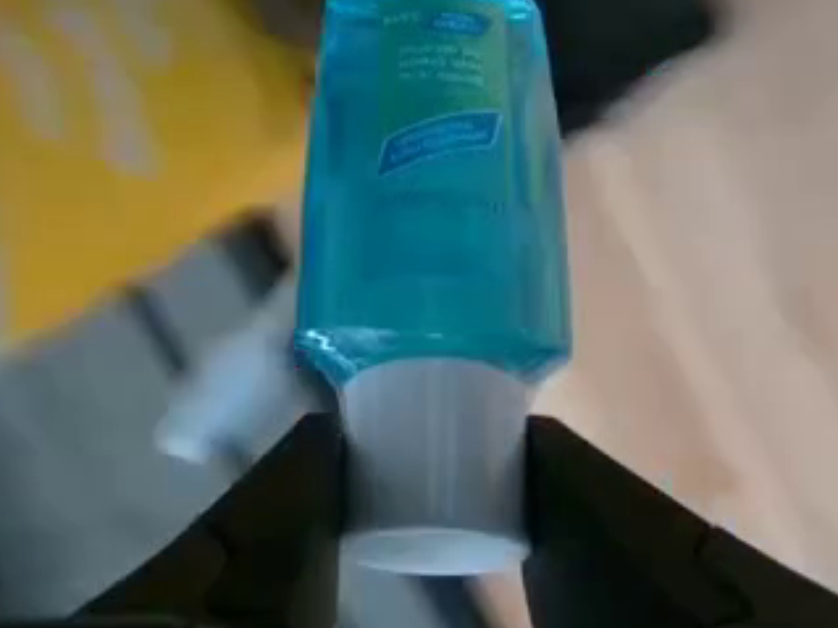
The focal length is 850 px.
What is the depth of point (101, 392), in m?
2.093
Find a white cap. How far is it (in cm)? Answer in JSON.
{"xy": [432, 411], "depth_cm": 9.4}
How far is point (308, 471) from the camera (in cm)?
8.6
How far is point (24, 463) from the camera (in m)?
2.470
